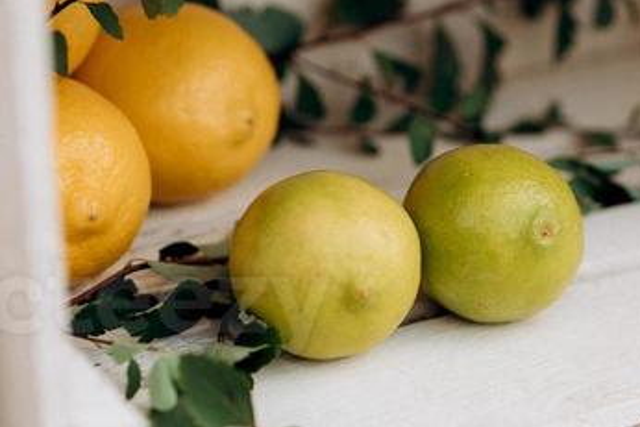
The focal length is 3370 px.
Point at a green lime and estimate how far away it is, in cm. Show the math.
Position in the image: (326, 263)
Edges: (250, 207), (404, 320)
Size in pixels = sqrt((404 - 250)^2 + (320 - 207)^2) = 191 px
True size ≈ 5.8 cm
Distance = focal length * true size / size in pixels = 3370 * 5.8 / 191 = 102.3 cm
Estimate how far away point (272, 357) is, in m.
1.035
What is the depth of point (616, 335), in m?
1.079
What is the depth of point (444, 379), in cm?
104.6
